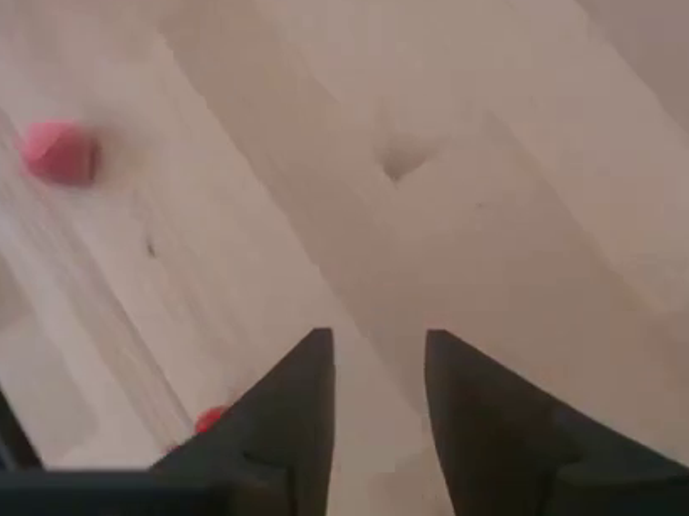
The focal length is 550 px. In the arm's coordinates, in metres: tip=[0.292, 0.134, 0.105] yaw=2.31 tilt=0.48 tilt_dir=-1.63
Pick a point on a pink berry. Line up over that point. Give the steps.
Pink berry: at (57, 152)
Going straight down, the gripper lands at: (464, 304)
Offset right in the picture ≈ -0.181 m
Offset up in the picture ≈ 0.066 m
Picture right, in the arm's axes = (cos(yaw), sin(yaw)) = (cos(2.31), sin(2.31)) = (-0.674, 0.739)
Picture up, in the arm's axes = (-sin(yaw), cos(yaw)) = (-0.739, -0.674)
Move = offset right * picture right + offset up * picture up = -0.181 * (-0.674, 0.739) + 0.066 * (-0.739, -0.674) = (0.073, -0.178) m
New position = tip + move = (0.292, 0.134) + (0.073, -0.178) = (0.365, -0.044) m
Distance to move = sqrt(0.073^2 + (-0.178)^2) = 0.192 m
Lined up before moving (within 0.02 m)? 0.192 >= 0.02, so no
